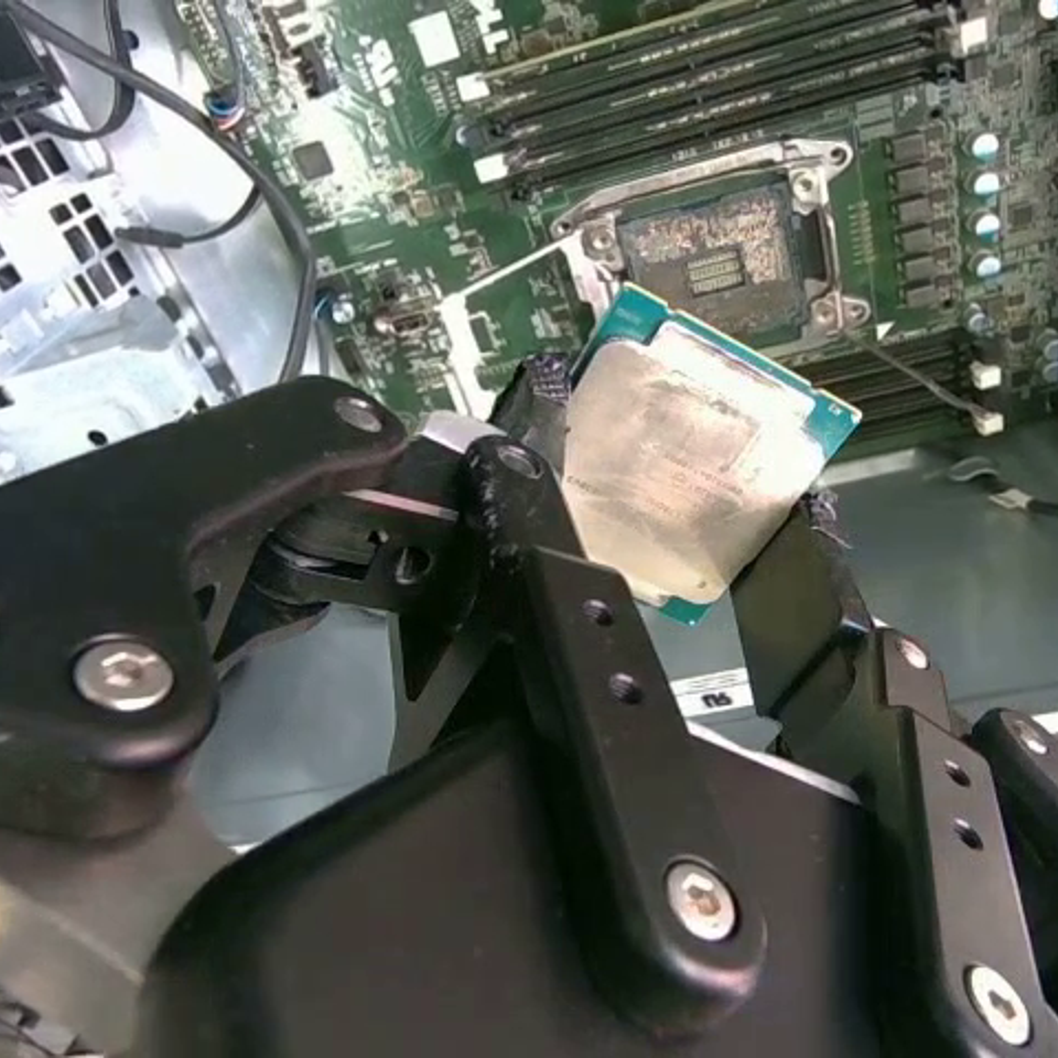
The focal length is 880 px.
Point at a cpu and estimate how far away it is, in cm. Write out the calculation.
Position in the image: (686, 468)
Edges: (568, 402), (782, 522)
Apparent size = √((782 − 568)² + (522 − 402)²) = 245 px
Physical size ≈ 4.0 cm
Depth = focal length × physical size ÷ apparent size = 880 × 4.0 ÷ 245 = 14.4 cm
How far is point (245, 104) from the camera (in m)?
0.280
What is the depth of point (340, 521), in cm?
10.0
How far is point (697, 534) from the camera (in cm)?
15.1
